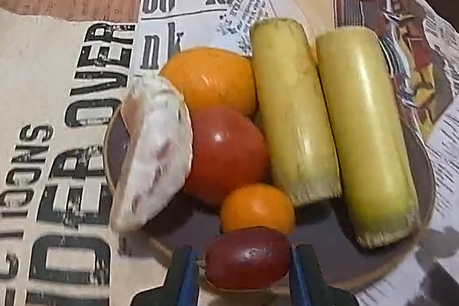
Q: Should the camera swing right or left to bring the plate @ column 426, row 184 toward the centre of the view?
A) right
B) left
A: A
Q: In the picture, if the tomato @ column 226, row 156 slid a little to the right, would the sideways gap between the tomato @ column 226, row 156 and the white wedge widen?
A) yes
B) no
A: A
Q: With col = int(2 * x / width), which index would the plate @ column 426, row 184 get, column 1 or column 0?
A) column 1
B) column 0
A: A
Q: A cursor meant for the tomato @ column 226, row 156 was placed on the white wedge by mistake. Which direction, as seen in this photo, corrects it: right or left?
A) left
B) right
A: B
